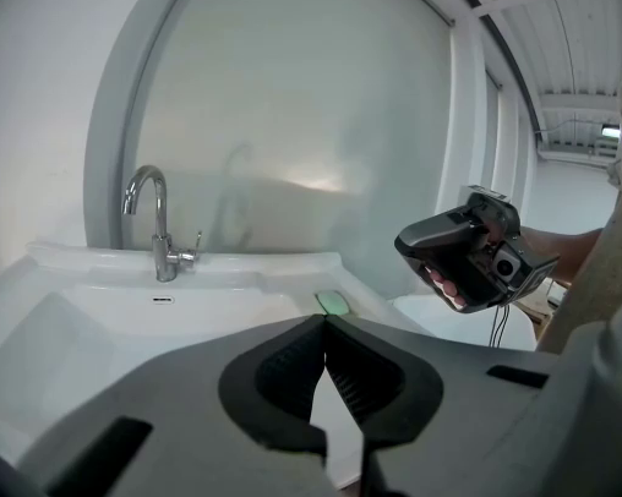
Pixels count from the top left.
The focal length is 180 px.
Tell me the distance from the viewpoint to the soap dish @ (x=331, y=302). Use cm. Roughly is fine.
around 42 centimeters
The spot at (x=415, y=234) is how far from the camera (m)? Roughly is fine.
around 0.16 meters
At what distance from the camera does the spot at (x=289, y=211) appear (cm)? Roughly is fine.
around 65 centimeters
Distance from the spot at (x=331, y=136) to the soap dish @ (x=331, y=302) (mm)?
around 578 millimeters
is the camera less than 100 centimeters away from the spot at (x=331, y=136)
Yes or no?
yes
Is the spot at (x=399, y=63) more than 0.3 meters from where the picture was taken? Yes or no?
yes
